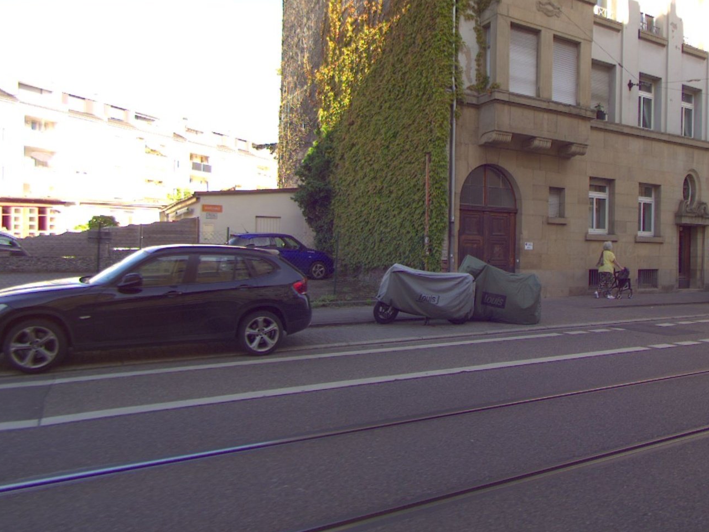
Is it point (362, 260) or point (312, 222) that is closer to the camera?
point (362, 260)

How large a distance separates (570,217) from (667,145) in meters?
5.36

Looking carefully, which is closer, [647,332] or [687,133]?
[647,332]

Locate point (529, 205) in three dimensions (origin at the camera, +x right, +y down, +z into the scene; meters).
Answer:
(5.16, -1.72, 15.49)

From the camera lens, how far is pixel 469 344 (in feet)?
28.0

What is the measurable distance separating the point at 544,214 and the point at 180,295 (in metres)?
11.4

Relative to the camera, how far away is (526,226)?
50.6ft

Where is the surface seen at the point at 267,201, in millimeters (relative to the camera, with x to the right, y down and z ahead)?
(-3569, -2585, 23222)

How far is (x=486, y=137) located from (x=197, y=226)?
1267 centimetres

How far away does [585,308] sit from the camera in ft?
42.4

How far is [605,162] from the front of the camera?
16.8m

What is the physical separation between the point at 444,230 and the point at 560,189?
14.5 feet

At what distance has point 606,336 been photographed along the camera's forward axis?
9259 millimetres

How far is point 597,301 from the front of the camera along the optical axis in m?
14.0

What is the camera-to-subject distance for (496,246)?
15.4 meters

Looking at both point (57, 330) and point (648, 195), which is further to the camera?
point (648, 195)

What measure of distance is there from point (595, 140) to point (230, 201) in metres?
14.1

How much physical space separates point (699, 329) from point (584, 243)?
6771 millimetres

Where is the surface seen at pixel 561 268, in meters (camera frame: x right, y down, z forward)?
(6.34, 0.07, 16.10)

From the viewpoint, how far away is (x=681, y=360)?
7114 mm

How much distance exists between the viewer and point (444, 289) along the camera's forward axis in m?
10.8

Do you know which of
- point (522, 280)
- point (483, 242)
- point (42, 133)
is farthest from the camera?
point (42, 133)

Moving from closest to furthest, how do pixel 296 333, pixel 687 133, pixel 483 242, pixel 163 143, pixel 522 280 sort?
pixel 296 333
pixel 522 280
pixel 483 242
pixel 687 133
pixel 163 143
